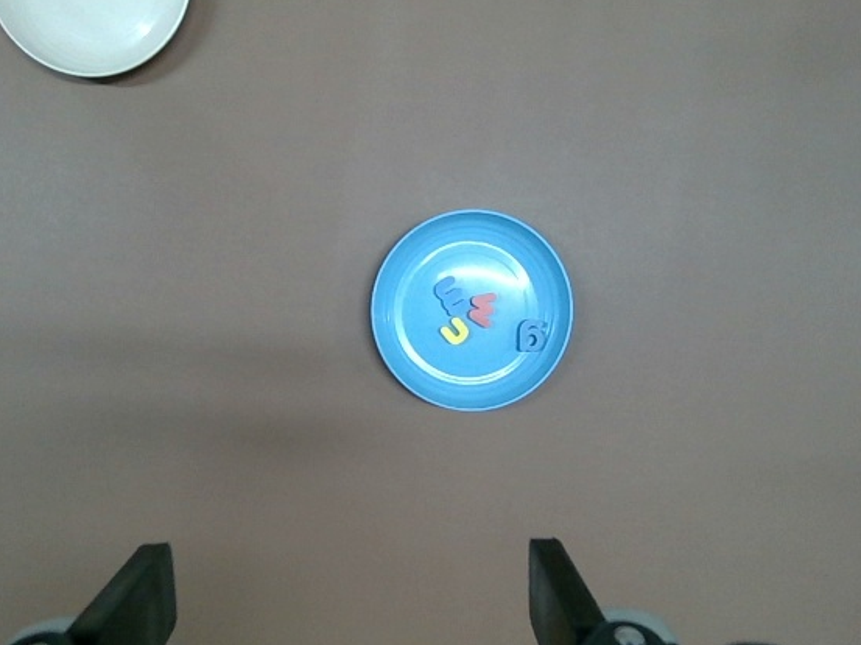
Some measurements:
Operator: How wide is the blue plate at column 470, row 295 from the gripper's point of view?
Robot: 19.5 centimeters
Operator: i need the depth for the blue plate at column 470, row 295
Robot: 60.4 centimeters
